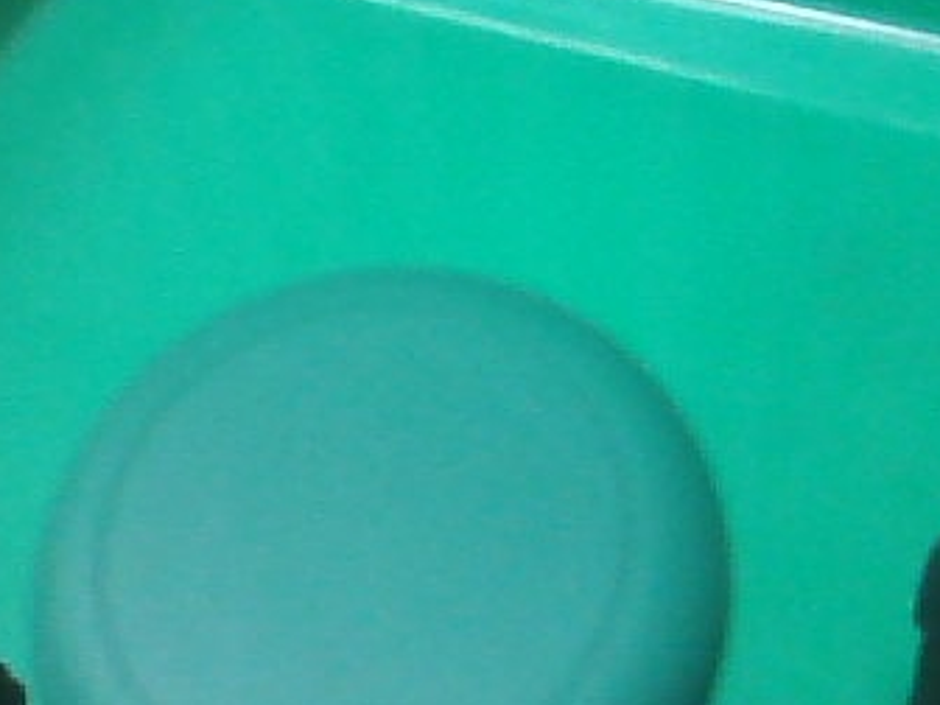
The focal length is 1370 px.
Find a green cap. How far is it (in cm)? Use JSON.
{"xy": [379, 588], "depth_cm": 7.2}
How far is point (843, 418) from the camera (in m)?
0.16
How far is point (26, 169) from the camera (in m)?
0.19
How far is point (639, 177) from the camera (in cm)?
18.3
